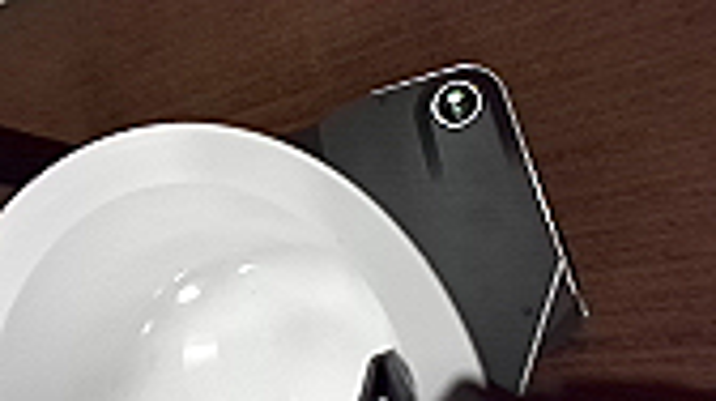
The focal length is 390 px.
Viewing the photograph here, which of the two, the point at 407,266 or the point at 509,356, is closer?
the point at 407,266

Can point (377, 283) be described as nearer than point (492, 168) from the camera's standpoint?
Yes

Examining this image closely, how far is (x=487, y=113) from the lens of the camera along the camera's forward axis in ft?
1.35

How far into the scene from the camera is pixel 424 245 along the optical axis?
1.340ft

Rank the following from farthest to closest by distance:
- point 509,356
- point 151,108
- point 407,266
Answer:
point 151,108 → point 509,356 → point 407,266

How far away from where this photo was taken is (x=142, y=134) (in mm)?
149

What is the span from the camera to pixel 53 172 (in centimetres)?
15.4

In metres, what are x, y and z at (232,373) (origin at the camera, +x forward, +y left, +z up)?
(0.162, 0.053, -0.073)

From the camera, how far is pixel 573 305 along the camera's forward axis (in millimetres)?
364

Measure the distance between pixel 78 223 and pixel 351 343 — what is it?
0.398 feet

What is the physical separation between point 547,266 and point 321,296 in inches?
11.24

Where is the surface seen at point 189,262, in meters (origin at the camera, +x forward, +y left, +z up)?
(0.172, 0.075, -0.028)

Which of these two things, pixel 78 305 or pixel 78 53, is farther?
pixel 78 53

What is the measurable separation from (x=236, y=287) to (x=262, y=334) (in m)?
0.02

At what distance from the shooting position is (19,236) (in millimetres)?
153

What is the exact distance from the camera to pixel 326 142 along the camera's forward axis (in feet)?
1.62

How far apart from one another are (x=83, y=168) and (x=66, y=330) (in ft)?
0.23

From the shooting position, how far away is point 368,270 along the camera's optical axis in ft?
0.47

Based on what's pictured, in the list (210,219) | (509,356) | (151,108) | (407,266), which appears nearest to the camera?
(407,266)

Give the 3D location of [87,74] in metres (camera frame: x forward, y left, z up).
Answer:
(0.908, 0.637, 0.298)

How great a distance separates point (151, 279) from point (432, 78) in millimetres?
375

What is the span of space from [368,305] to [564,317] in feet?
0.95

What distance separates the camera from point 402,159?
0.43m
